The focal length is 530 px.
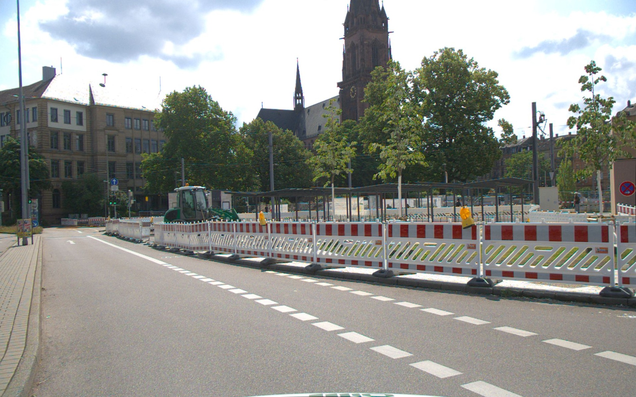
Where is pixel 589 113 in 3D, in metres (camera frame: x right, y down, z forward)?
(8.36, -2.44, 16.78)

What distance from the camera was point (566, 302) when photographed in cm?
813

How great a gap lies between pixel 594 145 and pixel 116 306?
14.7 meters

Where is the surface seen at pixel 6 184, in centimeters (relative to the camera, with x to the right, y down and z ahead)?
(-4679, -151, 7911)

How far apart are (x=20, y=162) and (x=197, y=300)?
80.0 meters

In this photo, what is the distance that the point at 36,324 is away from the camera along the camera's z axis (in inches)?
257

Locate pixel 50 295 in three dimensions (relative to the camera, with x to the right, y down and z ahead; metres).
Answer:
(-5.04, 1.76, 9.86)

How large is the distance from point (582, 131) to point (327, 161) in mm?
10073

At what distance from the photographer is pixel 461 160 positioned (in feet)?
218

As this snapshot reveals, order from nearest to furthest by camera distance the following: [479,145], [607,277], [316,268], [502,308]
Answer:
1. [502,308]
2. [607,277]
3. [316,268]
4. [479,145]

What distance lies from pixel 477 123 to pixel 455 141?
4725mm

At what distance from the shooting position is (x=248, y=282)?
10.9 metres

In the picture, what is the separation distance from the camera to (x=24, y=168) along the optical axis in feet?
250

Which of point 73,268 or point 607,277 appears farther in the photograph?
point 73,268

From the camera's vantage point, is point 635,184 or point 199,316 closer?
point 199,316

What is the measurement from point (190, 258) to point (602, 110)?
13.9m

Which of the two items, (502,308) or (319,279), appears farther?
(319,279)

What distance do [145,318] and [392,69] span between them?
12023 mm

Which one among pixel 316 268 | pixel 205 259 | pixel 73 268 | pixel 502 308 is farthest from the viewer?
pixel 205 259

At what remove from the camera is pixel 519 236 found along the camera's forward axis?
30.2 feet

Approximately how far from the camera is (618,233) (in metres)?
8.50

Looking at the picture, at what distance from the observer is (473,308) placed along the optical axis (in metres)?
7.51

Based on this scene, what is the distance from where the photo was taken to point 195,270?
13596 mm
